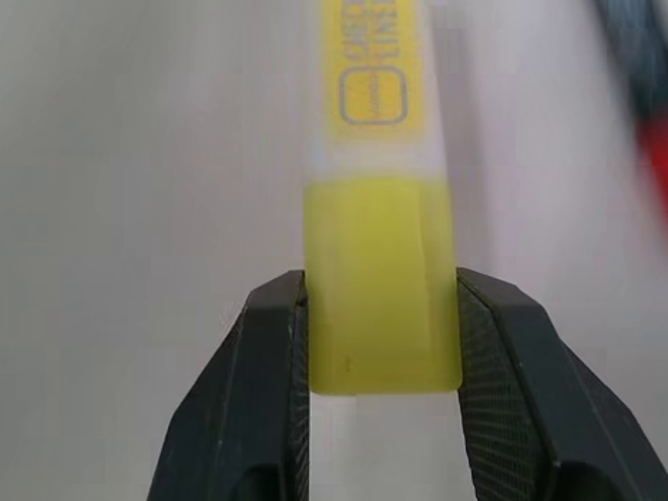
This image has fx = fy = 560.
sensor-to-surface at (494,466) distance - 0.07 m
the surface at (529,332) observed depth - 0.07 m
farther from camera (the surface at (587,7) vs the surface at (261,390)) - the surface at (587,7)
the surface at (519,335) distance from viewpoint - 0.07 m
camera range to the surface at (339,362) - 0.09 m
